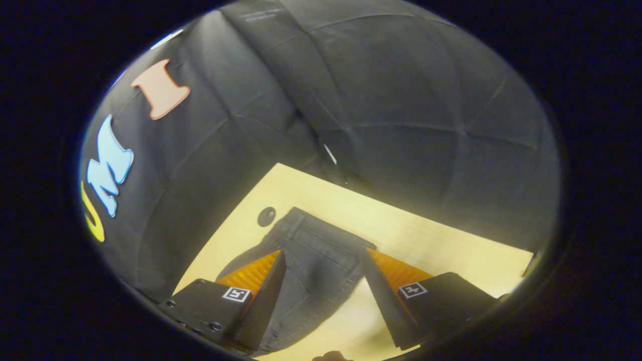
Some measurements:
[request] i need the depth for the jeans at (321, 245)
Spell it out.
[reply] Twenty-four centimetres
[request] Let me know the depth of the surface at (323, 247). Spell it out.
[reply] Twenty-three centimetres
[request] Which one is more distant from the lens: the surface at (328, 282) or the surface at (253, 157)?
[reply] The surface at (253, 157)
[request] I'd like the distance from the camera to the surface at (257, 78). Spell it out.
[reply] Forty-one centimetres
[request] Could you estimate how far the surface at (335, 306) is from the camera? Spell it out.
[reply] Eighteen centimetres
[request] Q: distance between the jeans at (321, 245) and the surface at (349, 95)? Spell it out.
[reply] Forty-three centimetres
[request] What's the camera depth reading for the surface at (372, 100)? Spell it out.
[reply] Thirty-four centimetres
